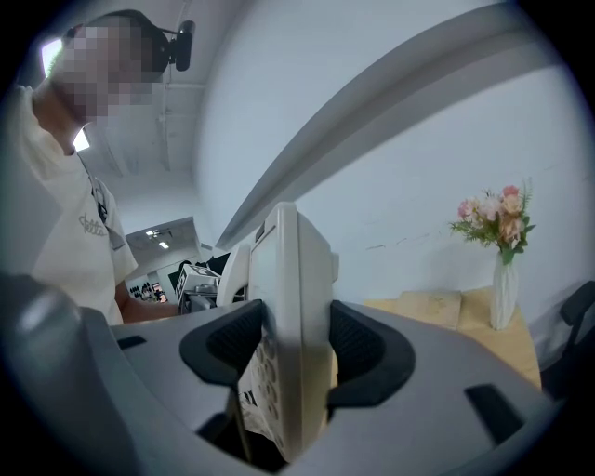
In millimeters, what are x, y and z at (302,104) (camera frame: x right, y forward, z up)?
(18, 378, 449)

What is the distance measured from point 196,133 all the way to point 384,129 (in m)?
2.491

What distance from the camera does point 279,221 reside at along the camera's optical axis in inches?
3.38

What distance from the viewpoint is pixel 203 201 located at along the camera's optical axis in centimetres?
207.0

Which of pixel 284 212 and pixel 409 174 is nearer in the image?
pixel 284 212

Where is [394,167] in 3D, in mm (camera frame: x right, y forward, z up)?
(330, 395, 230)

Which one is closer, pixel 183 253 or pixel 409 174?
pixel 409 174

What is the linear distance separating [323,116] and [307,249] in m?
0.517

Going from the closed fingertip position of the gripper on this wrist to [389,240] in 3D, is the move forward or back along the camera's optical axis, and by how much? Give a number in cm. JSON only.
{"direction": "forward", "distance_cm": 37.4}

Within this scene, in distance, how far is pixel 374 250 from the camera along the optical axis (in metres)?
0.535

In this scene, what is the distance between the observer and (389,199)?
0.442 meters

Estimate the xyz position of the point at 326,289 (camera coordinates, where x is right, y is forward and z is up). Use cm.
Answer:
(1.9, 8.8, -3.6)

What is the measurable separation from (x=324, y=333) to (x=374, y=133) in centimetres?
59.0

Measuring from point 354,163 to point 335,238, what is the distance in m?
0.345

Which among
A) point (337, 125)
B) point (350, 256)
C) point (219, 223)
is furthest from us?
point (219, 223)

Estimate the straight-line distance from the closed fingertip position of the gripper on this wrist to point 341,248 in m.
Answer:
0.584

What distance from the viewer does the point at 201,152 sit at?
151.5cm

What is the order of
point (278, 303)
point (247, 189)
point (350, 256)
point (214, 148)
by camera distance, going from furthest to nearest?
point (214, 148)
point (247, 189)
point (350, 256)
point (278, 303)

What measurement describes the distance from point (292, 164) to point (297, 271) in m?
0.707

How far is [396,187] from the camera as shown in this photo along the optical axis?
0.411 m

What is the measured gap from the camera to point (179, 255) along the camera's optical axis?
4.796 metres

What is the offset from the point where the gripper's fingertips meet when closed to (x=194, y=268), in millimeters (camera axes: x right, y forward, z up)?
(-210, 149, -17)

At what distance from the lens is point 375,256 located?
536 millimetres

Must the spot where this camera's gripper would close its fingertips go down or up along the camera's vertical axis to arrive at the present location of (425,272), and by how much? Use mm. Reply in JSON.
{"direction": "down", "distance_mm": 84}

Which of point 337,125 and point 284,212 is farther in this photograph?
point 337,125

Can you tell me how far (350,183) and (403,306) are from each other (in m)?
0.506

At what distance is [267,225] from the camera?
10.2 centimetres
